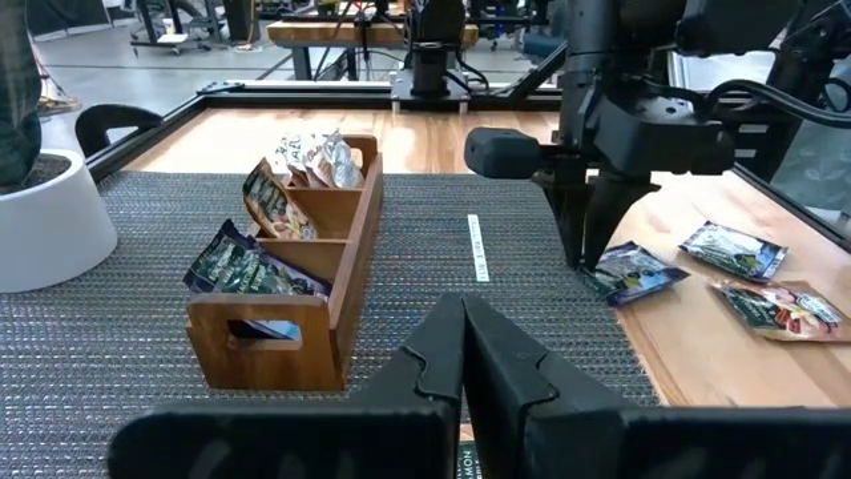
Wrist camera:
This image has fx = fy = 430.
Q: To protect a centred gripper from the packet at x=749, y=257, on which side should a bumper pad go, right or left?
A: right
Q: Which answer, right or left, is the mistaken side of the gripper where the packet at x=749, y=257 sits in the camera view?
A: left
